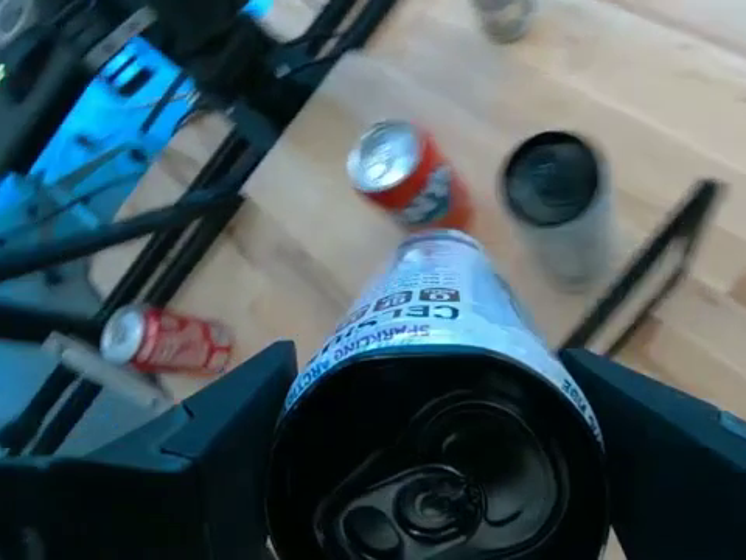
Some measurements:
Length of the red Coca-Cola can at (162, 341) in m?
0.130 meters

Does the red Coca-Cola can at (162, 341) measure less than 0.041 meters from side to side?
no

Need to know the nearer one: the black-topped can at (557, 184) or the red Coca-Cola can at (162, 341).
the black-topped can

